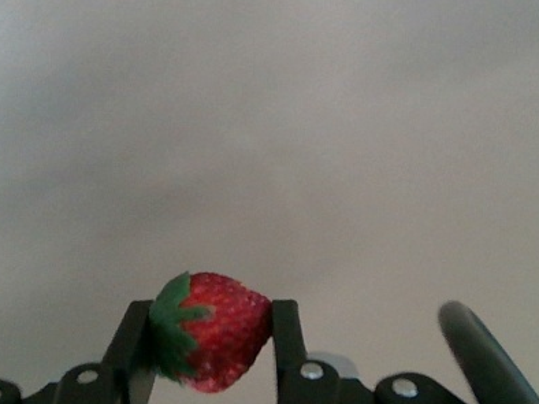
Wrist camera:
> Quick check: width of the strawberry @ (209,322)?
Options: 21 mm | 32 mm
32 mm
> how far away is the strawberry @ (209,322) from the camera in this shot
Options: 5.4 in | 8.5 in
5.4 in
